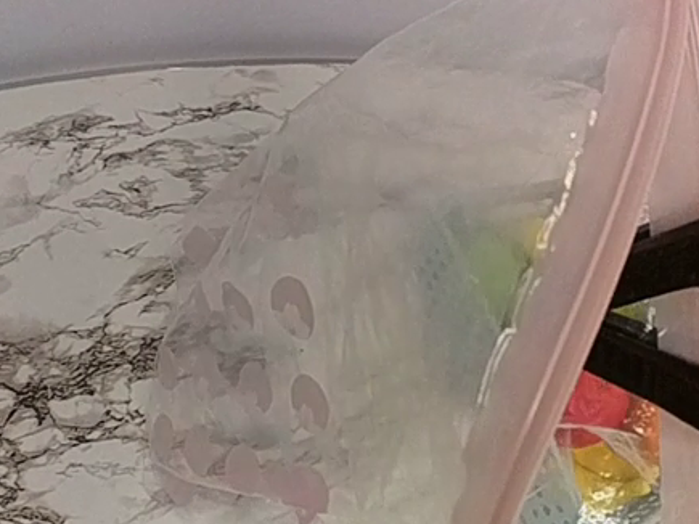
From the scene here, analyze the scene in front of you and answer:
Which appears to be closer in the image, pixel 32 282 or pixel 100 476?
pixel 100 476

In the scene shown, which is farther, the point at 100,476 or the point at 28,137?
the point at 28,137

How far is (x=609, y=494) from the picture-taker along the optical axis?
0.341 meters

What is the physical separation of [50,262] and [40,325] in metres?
0.052

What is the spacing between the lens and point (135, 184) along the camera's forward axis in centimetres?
43.2

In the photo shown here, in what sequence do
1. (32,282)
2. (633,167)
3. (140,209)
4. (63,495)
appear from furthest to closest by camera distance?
(140,209) → (32,282) → (63,495) → (633,167)

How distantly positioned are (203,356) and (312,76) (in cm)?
33.3

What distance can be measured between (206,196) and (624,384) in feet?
1.285

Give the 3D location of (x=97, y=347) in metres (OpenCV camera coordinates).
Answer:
(-0.179, 0.058, 0.352)

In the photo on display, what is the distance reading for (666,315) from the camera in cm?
10.3

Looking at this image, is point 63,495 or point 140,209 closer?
point 63,495

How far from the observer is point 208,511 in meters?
0.315

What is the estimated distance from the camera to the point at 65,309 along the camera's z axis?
0.359m

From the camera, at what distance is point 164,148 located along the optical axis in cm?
45.8

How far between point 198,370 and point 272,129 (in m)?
0.247

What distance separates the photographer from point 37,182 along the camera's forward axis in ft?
1.333

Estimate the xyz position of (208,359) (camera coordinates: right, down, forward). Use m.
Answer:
(-0.099, 0.067, 0.366)

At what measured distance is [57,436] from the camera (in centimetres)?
31.2

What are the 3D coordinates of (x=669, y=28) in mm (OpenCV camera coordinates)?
(52, -40, 74)

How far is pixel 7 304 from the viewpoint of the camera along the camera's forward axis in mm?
347

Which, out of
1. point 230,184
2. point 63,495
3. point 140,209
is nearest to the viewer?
point 63,495

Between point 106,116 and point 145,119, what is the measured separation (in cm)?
3.8

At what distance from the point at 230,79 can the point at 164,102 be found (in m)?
0.075
